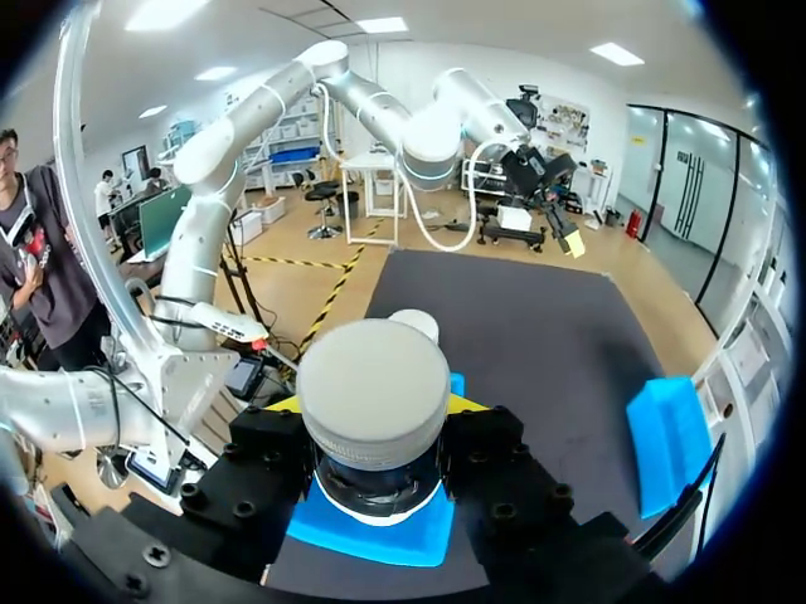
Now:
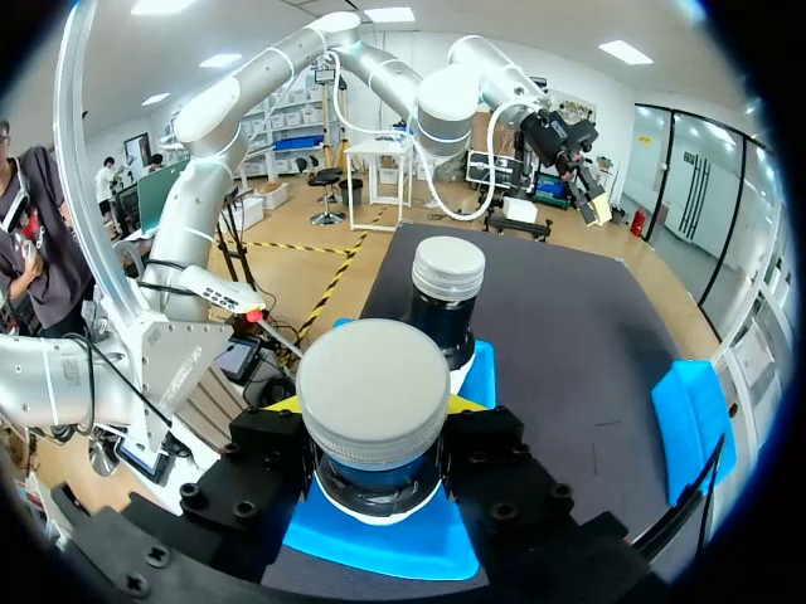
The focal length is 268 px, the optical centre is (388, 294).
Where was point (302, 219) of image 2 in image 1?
[300, 233]
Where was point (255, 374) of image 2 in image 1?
[258, 390]
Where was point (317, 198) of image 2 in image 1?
[315, 211]
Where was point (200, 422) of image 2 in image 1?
[213, 439]
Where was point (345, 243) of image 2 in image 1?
[343, 257]
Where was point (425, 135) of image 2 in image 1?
[410, 172]
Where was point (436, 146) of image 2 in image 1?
[422, 182]
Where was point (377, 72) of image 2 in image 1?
[365, 105]
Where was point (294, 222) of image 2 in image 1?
[292, 236]
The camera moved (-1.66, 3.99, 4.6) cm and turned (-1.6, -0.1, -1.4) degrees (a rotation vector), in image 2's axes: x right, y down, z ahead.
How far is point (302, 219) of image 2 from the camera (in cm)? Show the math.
In image 1: (300, 233)
Lens distortion: small
Without the rotation = (300, 233) rotated by (1.6, 0.1, 1.4) degrees = (302, 223)
Parallax in y = 223 − 219 = 4 px, too small to triangulate
Estimated depth ≈ 247.3 cm
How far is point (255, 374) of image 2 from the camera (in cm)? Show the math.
In image 1: (258, 390)
Lens distortion: too large to triangulate
Estimated depth ≈ 77.7 cm
